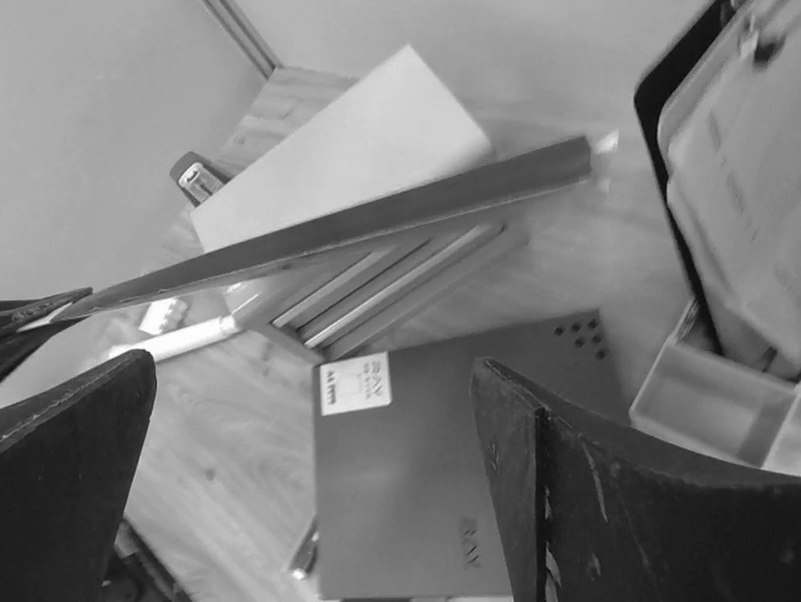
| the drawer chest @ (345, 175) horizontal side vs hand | Right |
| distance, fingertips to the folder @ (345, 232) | 4.4 cm |
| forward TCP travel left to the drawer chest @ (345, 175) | 32.1 cm |
